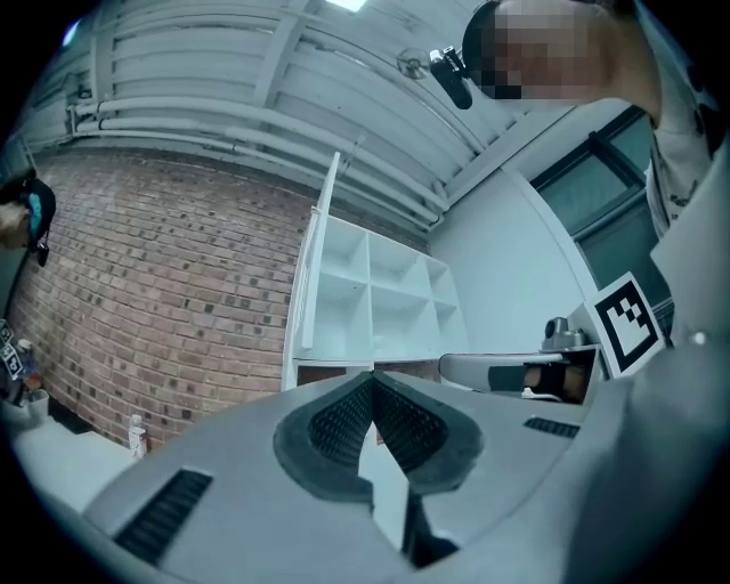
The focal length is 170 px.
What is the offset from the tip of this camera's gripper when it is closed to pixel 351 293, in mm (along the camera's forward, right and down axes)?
(697, -84, -40)

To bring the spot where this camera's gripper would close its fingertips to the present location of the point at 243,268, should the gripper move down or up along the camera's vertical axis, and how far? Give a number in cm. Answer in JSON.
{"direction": "up", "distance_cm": 16.3}

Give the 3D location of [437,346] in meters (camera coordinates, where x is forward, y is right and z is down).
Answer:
(0.811, 0.349, 0.279)

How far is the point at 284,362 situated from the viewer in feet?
1.953

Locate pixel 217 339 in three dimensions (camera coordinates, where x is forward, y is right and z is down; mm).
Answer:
(571, -630, 204)

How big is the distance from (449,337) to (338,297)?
0.731 meters

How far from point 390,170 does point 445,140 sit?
675 mm

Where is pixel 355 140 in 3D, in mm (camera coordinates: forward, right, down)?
(1166, -106, -1251)

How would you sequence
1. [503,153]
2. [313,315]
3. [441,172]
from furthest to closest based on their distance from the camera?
[441,172]
[503,153]
[313,315]

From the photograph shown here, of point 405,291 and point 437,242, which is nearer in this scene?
point 405,291

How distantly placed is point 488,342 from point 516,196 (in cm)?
116.7

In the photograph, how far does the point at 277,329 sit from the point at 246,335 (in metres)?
0.141

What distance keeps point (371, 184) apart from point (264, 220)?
0.802 metres

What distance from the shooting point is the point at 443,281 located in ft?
3.813

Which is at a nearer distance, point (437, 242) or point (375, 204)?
point (375, 204)

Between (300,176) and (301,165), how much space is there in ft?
0.387

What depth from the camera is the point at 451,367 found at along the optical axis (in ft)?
0.414

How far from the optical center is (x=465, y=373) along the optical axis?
0.116 m

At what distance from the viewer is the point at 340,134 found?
1105 millimetres

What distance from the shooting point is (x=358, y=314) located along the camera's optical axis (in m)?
0.739

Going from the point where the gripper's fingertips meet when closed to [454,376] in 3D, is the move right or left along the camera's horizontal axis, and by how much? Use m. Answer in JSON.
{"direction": "right", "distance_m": 0.062}

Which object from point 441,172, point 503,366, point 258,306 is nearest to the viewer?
point 503,366

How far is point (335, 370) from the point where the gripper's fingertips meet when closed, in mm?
775

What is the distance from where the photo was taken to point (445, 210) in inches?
54.56

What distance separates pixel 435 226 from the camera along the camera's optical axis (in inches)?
61.98

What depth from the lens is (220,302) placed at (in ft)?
2.064
